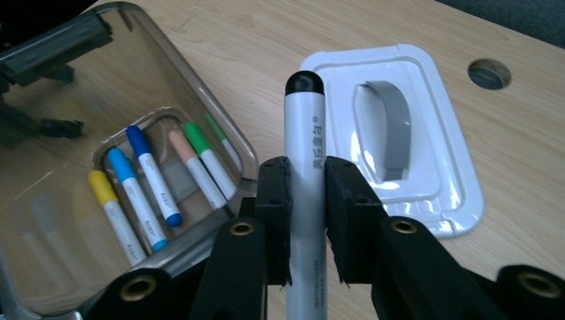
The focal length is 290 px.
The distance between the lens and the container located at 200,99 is 207 mm.
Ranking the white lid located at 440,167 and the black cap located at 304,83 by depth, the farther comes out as the white lid.
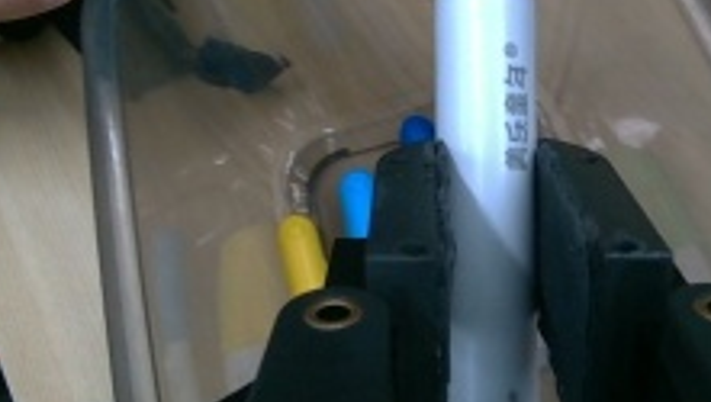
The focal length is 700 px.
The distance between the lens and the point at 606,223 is 76 mm.
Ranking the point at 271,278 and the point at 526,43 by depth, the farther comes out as the point at 271,278.
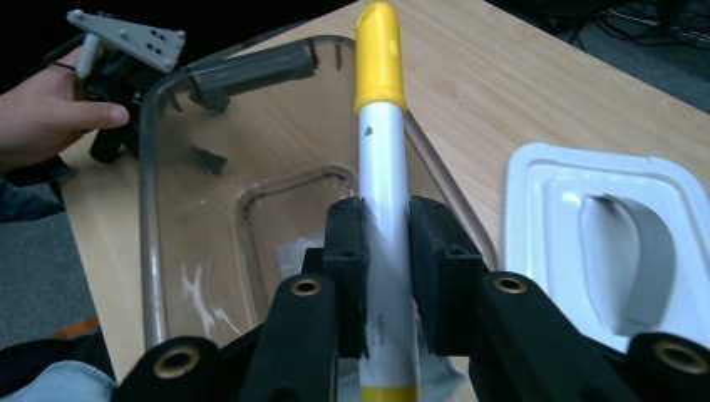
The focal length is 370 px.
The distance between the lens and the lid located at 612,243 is 299 mm.
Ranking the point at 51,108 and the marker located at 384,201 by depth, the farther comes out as the point at 51,108.
